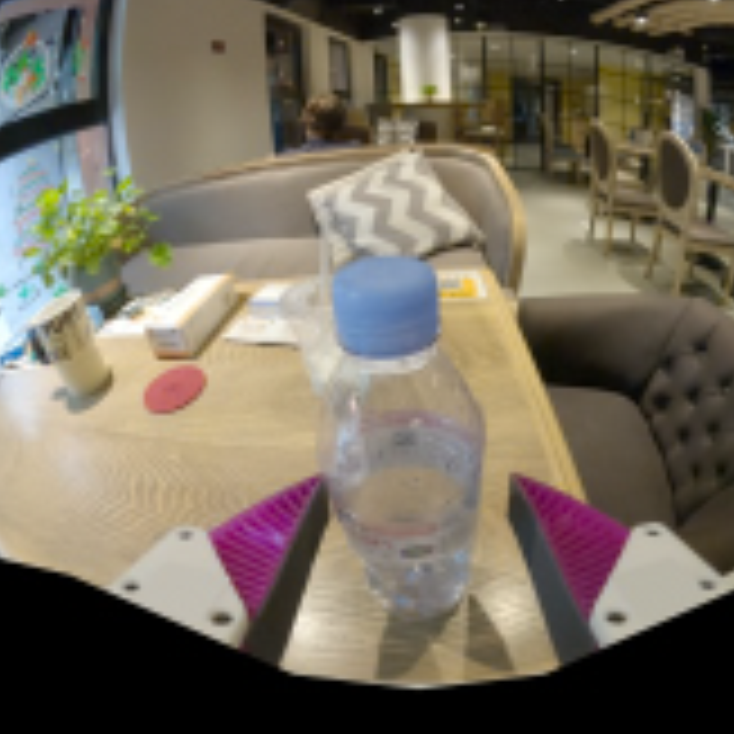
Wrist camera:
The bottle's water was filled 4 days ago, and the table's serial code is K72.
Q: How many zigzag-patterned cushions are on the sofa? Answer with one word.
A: One
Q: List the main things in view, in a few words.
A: Bottle, table, plant, cup, red disc, box, cushion, sofa, chairs
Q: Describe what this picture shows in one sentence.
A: A gripper with purple and grey fingers is positioned around a clear plastic bottle on a wooden table in a café-like room with sofas and chairs.
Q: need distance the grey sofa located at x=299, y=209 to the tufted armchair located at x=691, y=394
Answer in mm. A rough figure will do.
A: 1474 mm or so.
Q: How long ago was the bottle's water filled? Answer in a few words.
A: 4 days ago
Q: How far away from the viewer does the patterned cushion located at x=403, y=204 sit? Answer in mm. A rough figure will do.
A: About 1191 mm.
